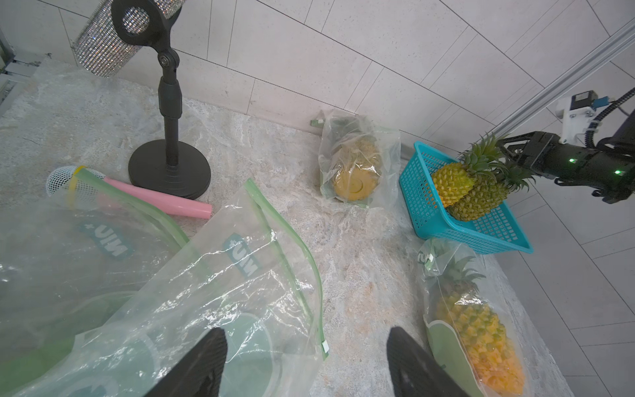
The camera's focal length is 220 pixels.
tool tip to the bag at pixel (360, 148) along axis	0.365 m
L/R offset to the bag at pixel (360, 148)	0.100 m right
